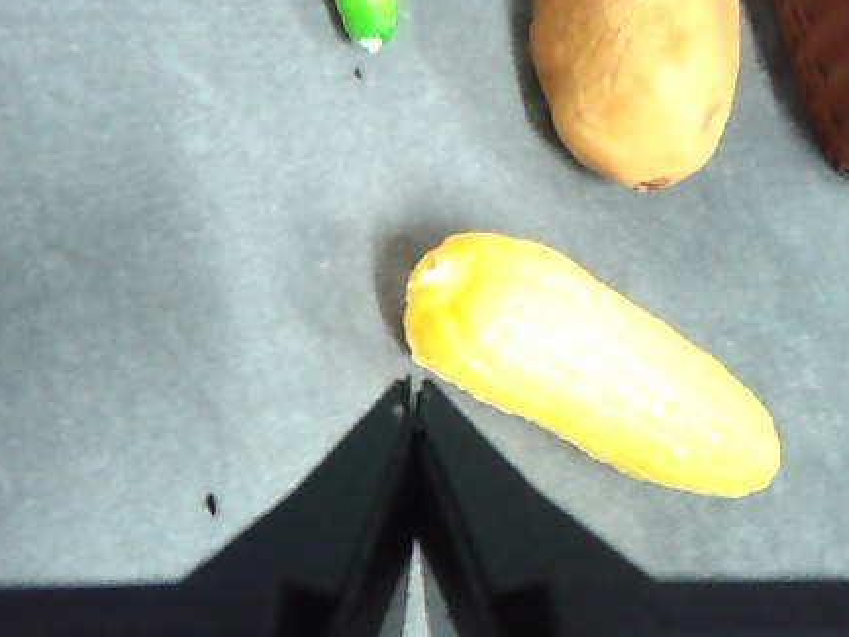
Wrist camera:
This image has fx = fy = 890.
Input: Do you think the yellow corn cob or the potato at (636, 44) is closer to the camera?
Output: the yellow corn cob
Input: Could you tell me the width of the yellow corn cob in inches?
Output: 1.6 inches
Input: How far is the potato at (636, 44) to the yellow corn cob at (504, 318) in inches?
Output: 3.7 inches
